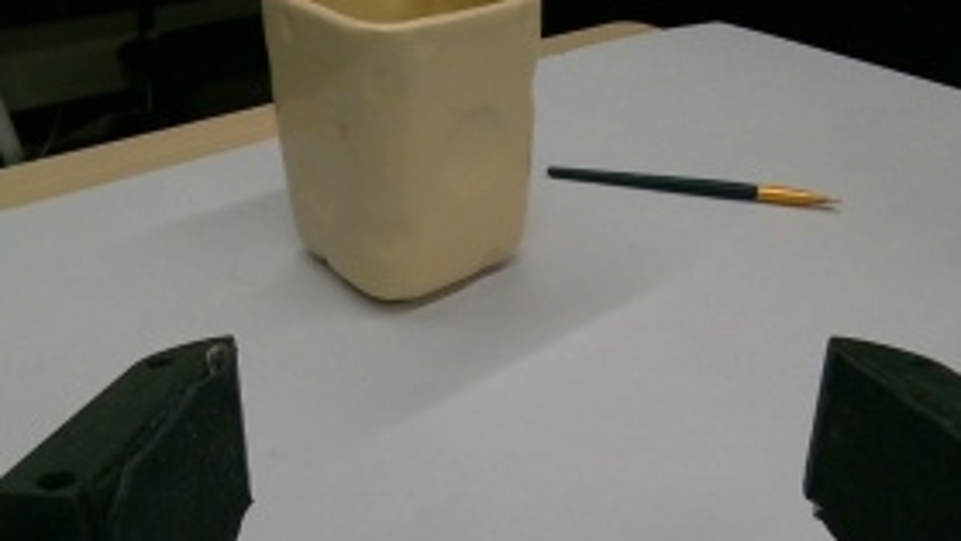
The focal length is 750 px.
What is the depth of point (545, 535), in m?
0.22
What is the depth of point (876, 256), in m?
0.36
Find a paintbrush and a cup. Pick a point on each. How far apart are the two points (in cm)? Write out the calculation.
Paintbrush: at (690, 187), depth: about 39.7 cm
Cup: at (401, 122), depth: about 25.4 cm
Gap across the image: about 13.9 cm
Depth gap = 39.7 - 25.4 = 14.3 cm
Straight-line distance = sqrt(gap across the image^2 + depth gap^2) = sqrt(13.9^2 + 14.3^2) = 19.9 cm
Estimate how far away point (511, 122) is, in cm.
28.5
